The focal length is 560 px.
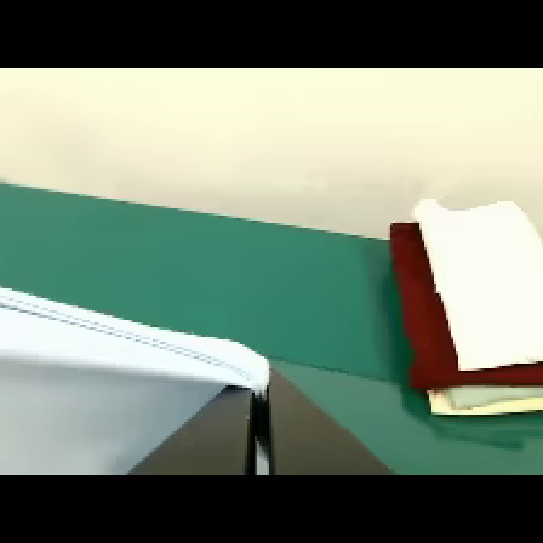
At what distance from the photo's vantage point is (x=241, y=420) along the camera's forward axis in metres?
0.128

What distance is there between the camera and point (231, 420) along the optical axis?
128 mm

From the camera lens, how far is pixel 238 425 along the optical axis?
0.125 meters

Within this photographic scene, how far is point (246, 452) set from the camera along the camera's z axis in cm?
11.3
